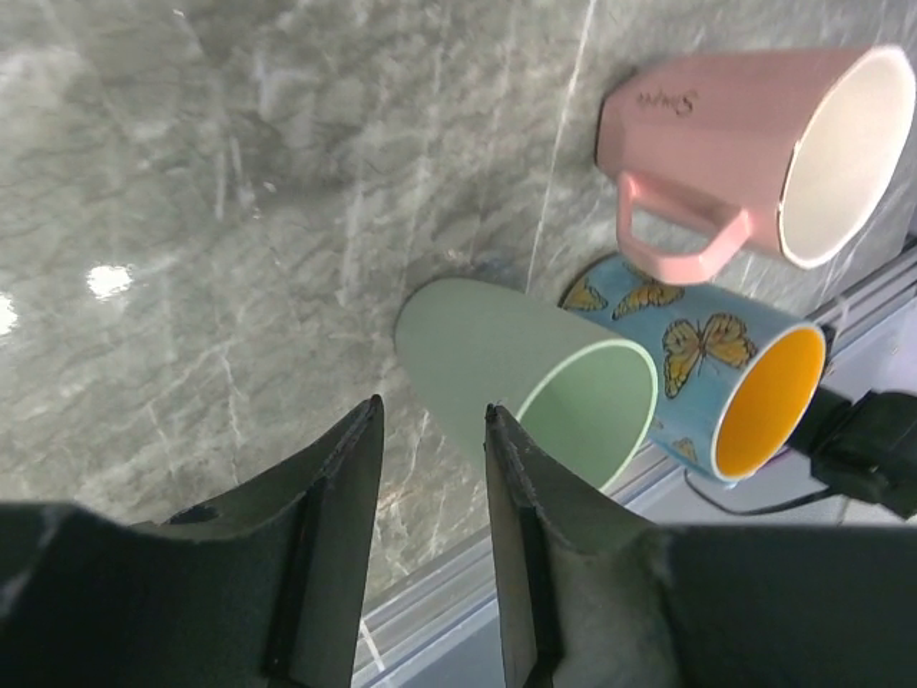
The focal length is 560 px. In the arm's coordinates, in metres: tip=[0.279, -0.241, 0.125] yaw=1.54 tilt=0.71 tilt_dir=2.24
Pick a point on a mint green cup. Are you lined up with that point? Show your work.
Mint green cup: at (479, 344)
Spot straight below the gripper: (294, 290)
Offset right in the image ≈ 0.046 m
Offset up in the image ≈ -0.010 m
Image right, in the arm's axes = (cos(yaw), sin(yaw)) = (cos(1.54), sin(1.54)) = (0.031, 1.000)
Image up, in the arm's axes = (-sin(yaw), cos(yaw)) = (-1.000, 0.031)
Move = offset right · image right + offset up · image up = 0.046 · (0.031, 1.000) + (-0.010) · (-1.000, 0.031) = (0.011, 0.046) m
New position = tip + move = (0.279, -0.241) + (0.011, 0.046) = (0.290, -0.195) m
Distance to move = √(0.011² + 0.046²) = 0.047 m
Lined up (within 0.02 m)? 0.047 ≥ 0.02, so no
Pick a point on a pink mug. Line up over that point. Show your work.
Pink mug: at (768, 151)
Spot straight below the gripper: (294, 290)
Offset right in the image ≈ 0.145 m
Offset up in the image ≈ 0.059 m
Image right, in the arm's axes = (cos(yaw), sin(yaw)) = (cos(1.54), sin(1.54)) = (0.031, 1.000)
Image up, in the arm's axes = (-sin(yaw), cos(yaw)) = (-1.000, 0.031)
Move = offset right · image right + offset up · image up = 0.145 · (0.031, 1.000) + 0.059 · (-1.000, 0.031) = (-0.055, 0.147) m
New position = tip + move = (0.279, -0.241) + (-0.055, 0.147) = (0.224, -0.094) m
Distance to move = √((-0.055)² + 0.147²) = 0.157 m
Lined up before moving (within 0.02 m)? 0.157 ≥ 0.02, so no
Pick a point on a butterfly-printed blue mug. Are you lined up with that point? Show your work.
Butterfly-printed blue mug: at (740, 364)
Spot straight below the gripper: (294, 290)
Offset right in the image ≈ 0.154 m
Offset up in the image ≈ -0.028 m
Image right, in the arm's axes = (cos(yaw), sin(yaw)) = (cos(1.54), sin(1.54)) = (0.031, 1.000)
Image up, in the arm's axes = (-sin(yaw), cos(yaw)) = (-1.000, 0.031)
Move = offset right · image right + offset up · image up = 0.154 · (0.031, 1.000) + (-0.028) · (-1.000, 0.031) = (0.033, 0.153) m
New position = tip + move = (0.279, -0.241) + (0.033, 0.153) = (0.312, -0.088) m
Distance to move = √(0.033² + 0.153²) = 0.157 m
Lined up (within 0.02 m)? 0.157 ≥ 0.02, so no
